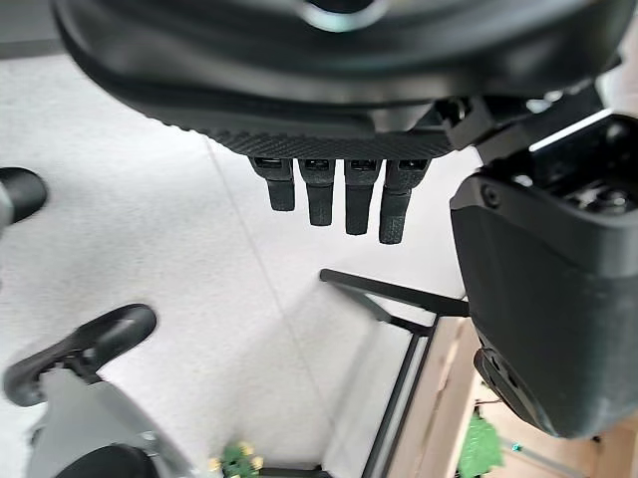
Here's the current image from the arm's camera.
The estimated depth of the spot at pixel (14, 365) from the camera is 404 mm.
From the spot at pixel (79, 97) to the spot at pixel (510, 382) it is 593 mm.
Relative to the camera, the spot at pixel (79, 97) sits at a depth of 430 mm.
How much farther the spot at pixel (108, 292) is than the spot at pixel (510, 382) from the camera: 392 mm.
